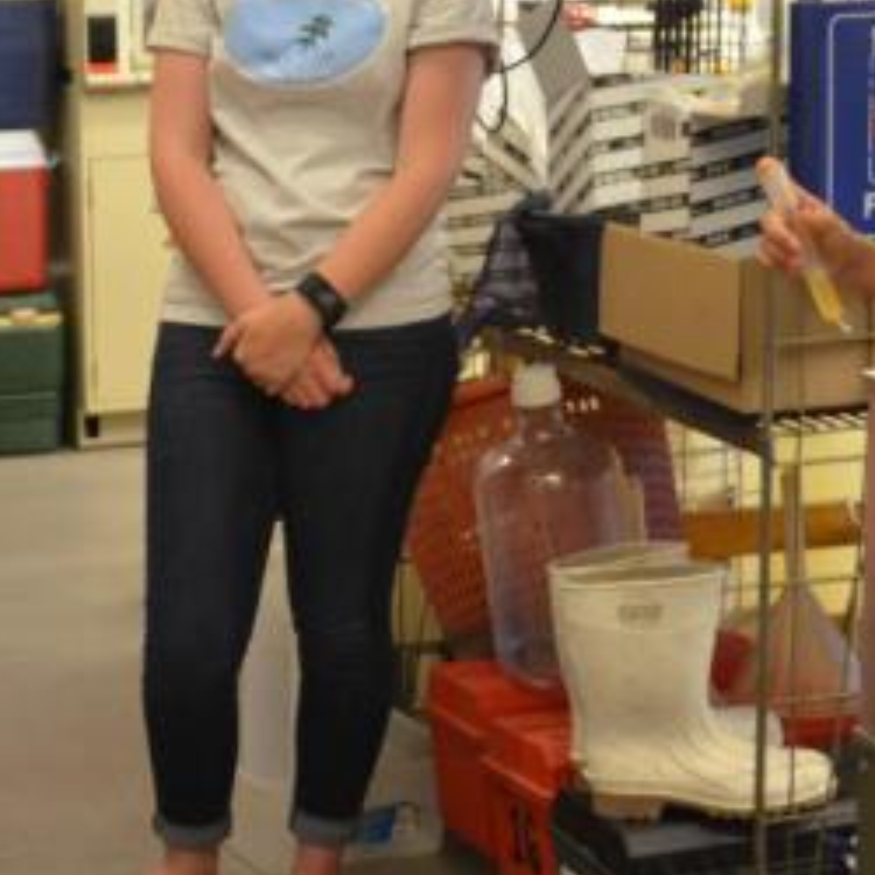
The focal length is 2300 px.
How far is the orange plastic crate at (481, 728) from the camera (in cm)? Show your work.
Edge pixels: (485, 657), (485, 852)
True size ≈ 26.8 cm
Size in pixels = 852 - 657 = 195 px
Distance from the camera = focal length * true size / size in pixels = 2300 * 26.8 / 195 = 316.1 cm
